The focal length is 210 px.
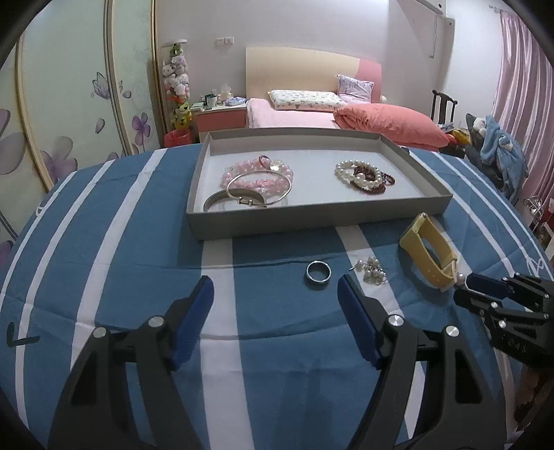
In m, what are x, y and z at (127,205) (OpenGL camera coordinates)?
(-0.196, 0.027, -0.230)

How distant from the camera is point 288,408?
0.317 ft

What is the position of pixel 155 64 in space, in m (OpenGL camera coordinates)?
(-1.133, 1.508, -1.309)

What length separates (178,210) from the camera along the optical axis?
0.735 ft

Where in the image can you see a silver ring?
[318,270]

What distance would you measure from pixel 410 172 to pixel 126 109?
5.471 feet

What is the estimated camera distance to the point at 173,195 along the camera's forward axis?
9.64 inches

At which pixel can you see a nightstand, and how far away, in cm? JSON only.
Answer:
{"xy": [221, 116], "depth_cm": 164.1}

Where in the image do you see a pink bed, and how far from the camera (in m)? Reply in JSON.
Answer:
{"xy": [346, 117], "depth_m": 1.288}

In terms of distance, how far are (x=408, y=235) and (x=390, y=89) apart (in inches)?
105.79

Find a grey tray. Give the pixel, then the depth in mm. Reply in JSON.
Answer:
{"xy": [312, 221], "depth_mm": 199}

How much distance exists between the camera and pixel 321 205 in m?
0.184

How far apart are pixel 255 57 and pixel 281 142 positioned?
1.874 meters

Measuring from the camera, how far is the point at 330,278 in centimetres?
16.9

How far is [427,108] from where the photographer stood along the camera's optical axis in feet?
6.765

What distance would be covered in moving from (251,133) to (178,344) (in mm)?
328

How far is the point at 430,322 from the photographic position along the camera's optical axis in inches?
5.26

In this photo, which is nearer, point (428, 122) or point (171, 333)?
point (171, 333)

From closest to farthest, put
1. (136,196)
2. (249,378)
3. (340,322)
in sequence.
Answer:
(249,378) < (340,322) < (136,196)

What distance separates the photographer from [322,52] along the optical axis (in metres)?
1.548

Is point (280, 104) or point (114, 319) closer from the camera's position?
point (114, 319)
